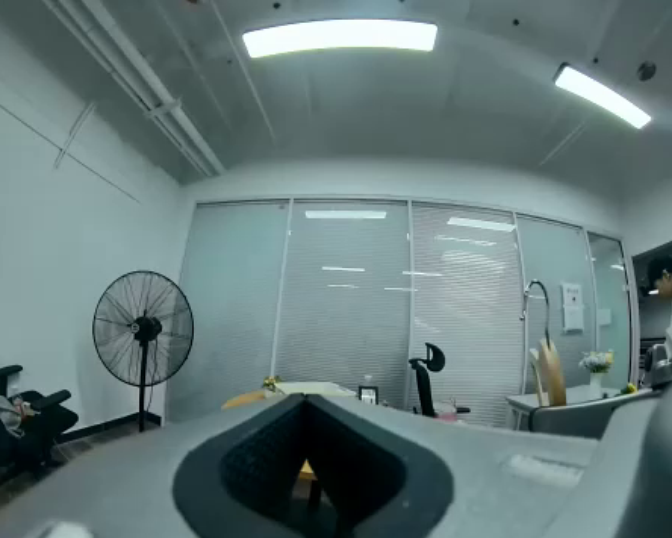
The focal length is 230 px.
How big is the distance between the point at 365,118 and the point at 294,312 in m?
2.10

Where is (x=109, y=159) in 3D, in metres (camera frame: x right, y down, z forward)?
(-1.779, -0.927, 1.221)

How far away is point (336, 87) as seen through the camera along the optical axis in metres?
2.05

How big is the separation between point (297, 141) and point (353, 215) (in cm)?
103.5

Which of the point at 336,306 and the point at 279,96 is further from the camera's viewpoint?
the point at 279,96

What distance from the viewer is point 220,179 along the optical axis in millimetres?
2124

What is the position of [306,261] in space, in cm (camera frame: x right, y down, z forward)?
(-24.2, -6.4, 187.8)

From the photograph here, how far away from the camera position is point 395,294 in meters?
1.79

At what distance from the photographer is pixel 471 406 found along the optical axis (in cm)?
155.5

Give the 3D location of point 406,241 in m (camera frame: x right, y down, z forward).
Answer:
(0.586, -0.227, 1.892)

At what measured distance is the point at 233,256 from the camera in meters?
1.92

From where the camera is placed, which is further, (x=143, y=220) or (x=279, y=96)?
(x=279, y=96)

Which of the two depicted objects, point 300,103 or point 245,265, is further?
point 300,103

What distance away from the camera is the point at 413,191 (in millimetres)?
1993

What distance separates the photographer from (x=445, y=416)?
1270 millimetres

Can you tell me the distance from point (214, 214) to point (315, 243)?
1.09 meters

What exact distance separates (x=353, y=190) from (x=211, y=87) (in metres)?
1.66

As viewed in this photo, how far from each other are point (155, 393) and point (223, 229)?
1733 millimetres

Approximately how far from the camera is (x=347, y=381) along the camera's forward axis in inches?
64.29

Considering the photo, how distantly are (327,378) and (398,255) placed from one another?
1123 mm

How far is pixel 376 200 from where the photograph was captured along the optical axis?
198.9 centimetres
